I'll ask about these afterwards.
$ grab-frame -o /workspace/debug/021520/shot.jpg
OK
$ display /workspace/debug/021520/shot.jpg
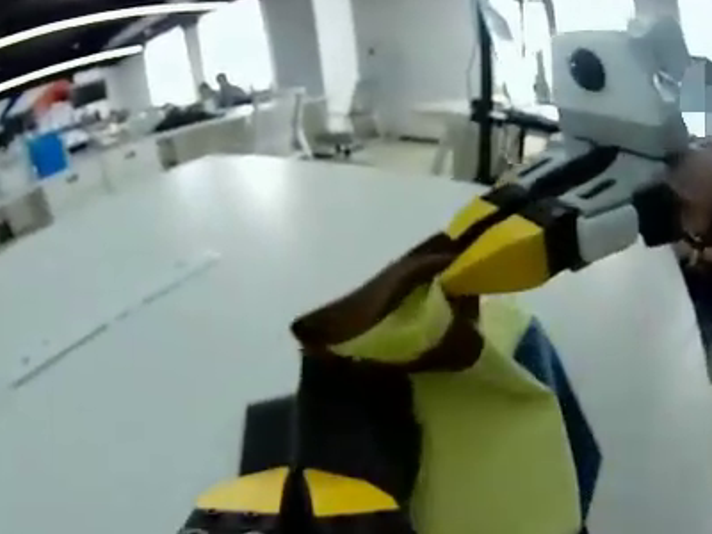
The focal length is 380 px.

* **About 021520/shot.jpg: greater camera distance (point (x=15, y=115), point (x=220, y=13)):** point (x=220, y=13)
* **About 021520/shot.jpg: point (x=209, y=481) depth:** 0.6 ft
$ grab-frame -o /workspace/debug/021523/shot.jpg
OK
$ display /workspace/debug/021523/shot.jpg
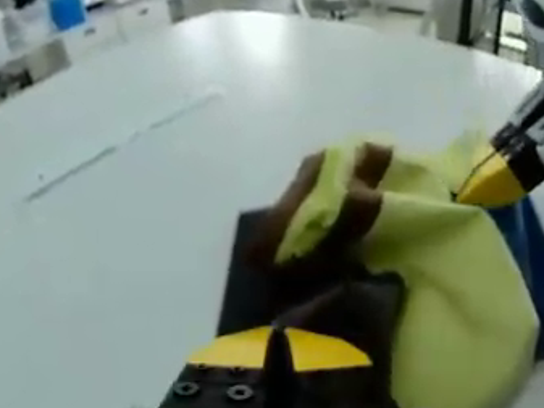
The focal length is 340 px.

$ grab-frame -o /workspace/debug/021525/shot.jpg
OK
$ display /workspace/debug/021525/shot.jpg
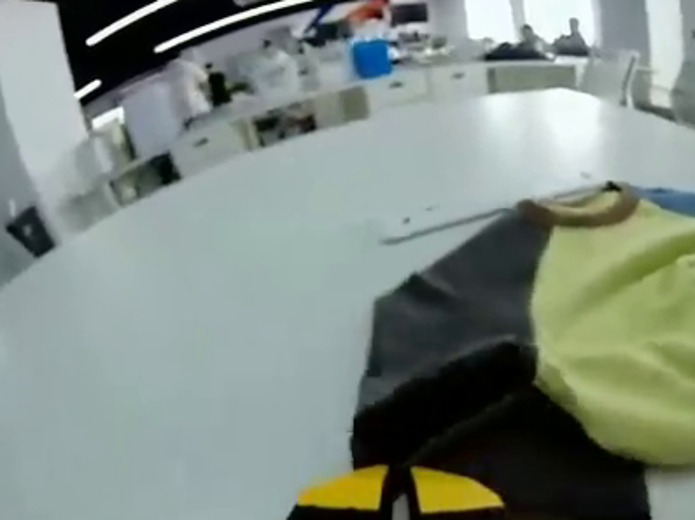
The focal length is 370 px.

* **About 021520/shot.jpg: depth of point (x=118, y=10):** 11.8 ft
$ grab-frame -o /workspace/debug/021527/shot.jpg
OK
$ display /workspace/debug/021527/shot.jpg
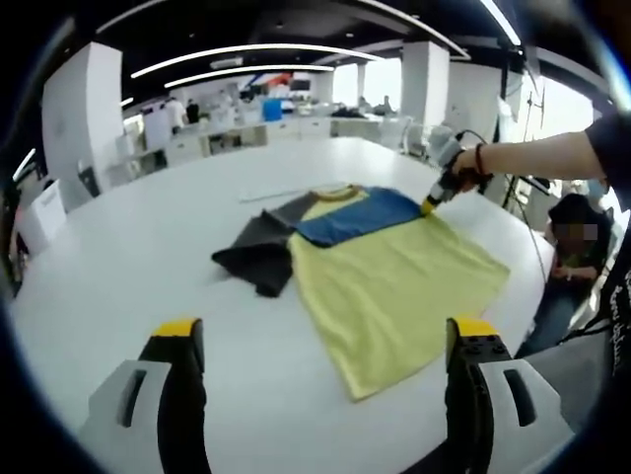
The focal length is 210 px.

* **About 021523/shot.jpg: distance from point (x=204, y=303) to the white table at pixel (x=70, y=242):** 0.5 ft
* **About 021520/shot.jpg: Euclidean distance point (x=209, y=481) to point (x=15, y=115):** 20.0 ft
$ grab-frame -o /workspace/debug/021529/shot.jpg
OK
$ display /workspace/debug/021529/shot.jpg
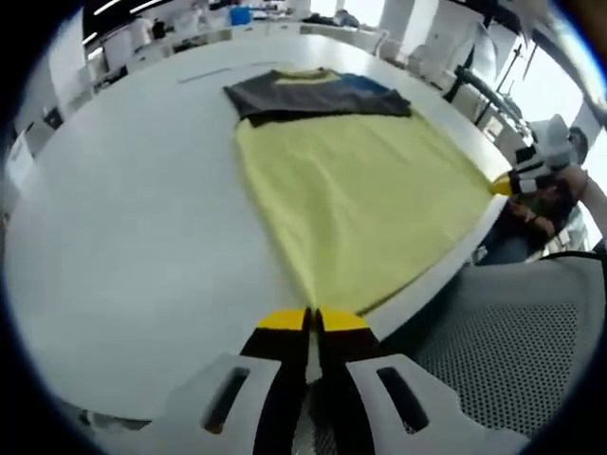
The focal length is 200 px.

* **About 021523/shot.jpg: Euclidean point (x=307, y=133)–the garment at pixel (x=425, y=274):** 0.7 ft
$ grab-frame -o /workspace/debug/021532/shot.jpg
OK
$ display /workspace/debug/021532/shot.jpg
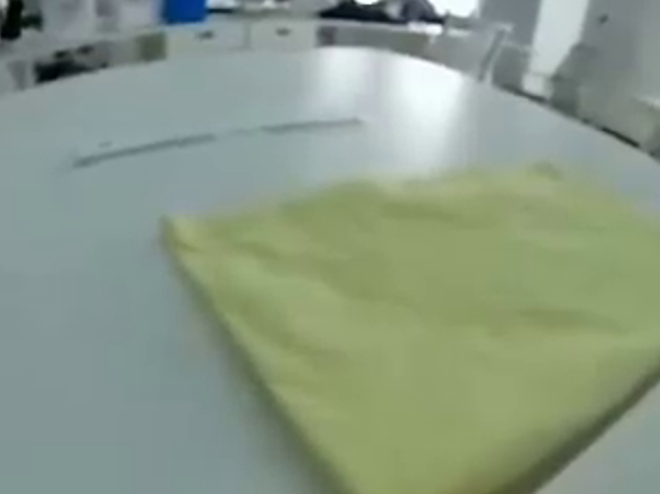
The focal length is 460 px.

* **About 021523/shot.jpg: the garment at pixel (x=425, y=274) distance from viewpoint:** 0.5 ft
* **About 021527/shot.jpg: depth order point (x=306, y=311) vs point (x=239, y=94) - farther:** point (x=239, y=94)
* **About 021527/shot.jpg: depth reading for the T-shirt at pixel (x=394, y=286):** 0.9 ft
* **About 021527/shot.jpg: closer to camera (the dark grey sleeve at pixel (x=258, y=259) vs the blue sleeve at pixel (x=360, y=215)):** the dark grey sleeve
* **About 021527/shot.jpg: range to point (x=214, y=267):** 1.0 ft
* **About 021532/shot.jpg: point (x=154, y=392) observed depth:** 0.5 ft
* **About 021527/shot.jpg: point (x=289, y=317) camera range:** 0.8 ft
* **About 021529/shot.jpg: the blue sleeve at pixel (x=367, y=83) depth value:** 1.1 ft
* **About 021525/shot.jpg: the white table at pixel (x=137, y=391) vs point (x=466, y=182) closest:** the white table at pixel (x=137, y=391)
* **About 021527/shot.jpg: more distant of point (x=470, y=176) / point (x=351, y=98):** point (x=351, y=98)
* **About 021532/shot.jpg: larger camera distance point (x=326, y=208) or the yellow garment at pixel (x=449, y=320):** point (x=326, y=208)
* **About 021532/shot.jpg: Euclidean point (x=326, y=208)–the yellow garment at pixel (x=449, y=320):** 0.4 ft
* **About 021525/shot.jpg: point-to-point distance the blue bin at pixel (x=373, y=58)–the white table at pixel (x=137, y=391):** 7.4 ft
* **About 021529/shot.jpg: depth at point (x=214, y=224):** 0.5 ft
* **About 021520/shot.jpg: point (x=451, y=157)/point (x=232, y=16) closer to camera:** point (x=451, y=157)
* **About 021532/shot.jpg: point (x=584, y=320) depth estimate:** 0.6 ft
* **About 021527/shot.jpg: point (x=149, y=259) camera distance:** 1.0 ft
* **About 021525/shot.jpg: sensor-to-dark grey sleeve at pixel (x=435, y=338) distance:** 0.7 ft
